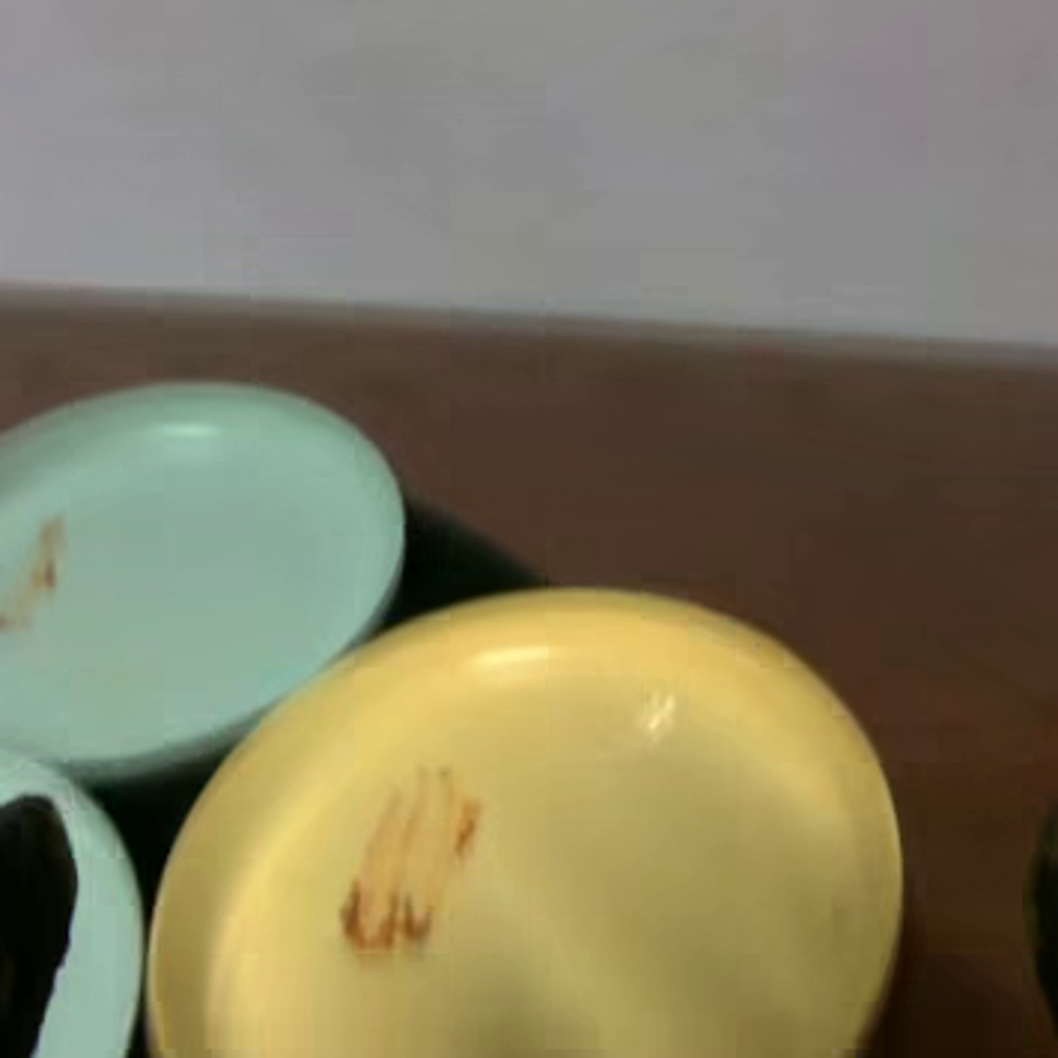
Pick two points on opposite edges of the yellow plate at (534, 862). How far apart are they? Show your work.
Real size ≈ 19.0 cm
Opposite edges: (181, 833), (894, 828)
Apparent size = √((894 - 181)² + (833 - 828)²) = 713 px
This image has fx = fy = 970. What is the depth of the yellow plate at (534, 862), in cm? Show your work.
Distance = focal length · real size / apparent size = 970 · 19.0 / 713 = 25.8 cm
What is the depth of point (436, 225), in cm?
59.3
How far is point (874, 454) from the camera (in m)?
0.515
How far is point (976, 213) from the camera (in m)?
0.567
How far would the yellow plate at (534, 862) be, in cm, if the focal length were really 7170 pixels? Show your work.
Distance = focal length · real size / apparent size = 7170 · 19.0 / 713 = 191.1 cm
